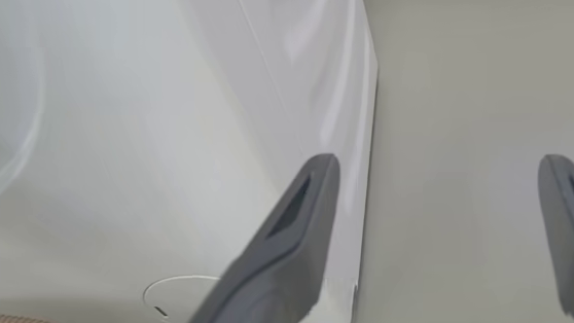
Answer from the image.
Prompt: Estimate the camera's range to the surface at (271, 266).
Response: approximately 0.074 m

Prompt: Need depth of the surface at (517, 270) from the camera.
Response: approximately 0.456 m

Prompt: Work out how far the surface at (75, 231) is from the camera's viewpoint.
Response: approximately 0.400 m

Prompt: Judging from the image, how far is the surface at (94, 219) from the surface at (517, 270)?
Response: approximately 0.352 m

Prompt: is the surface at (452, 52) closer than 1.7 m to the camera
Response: yes

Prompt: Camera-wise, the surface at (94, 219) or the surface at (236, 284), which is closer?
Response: the surface at (236, 284)

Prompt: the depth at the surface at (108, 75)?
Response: approximately 0.284 m

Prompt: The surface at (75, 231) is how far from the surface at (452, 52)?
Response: approximately 0.525 m

